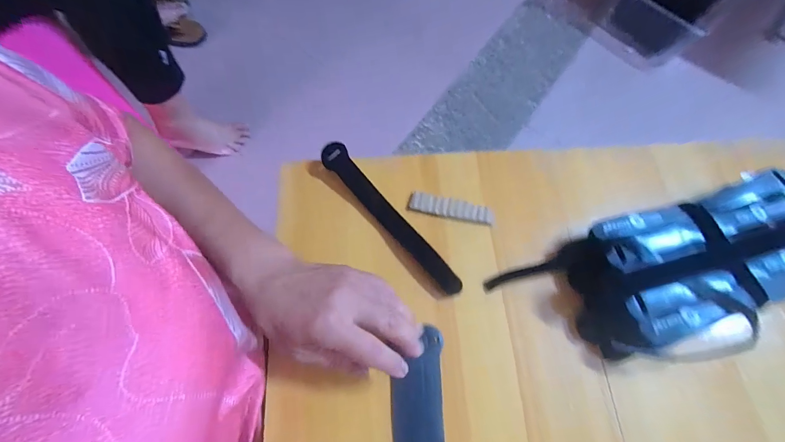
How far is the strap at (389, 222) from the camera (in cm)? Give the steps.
Endpoints: (325, 145), (455, 294)
True span ≈ 19.7 cm
Span in pixels = √((455 - 325)² + (294 - 145)²) = 198 px
Focal length ≈ 360 px
Depth = focal length × true span / span in pixels = 360 × 19.7 / 198 = 35.8 cm
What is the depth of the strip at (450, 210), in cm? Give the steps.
Endpoints: (408, 200), (494, 217)
True span ≈ 8.9 cm
Span in pixels = √((494 - 408)² + (217 - 200)²) = 88 px
Depth = focal length × true span / span in pixels = 360 × 8.9 / 88 = 36.4 cm
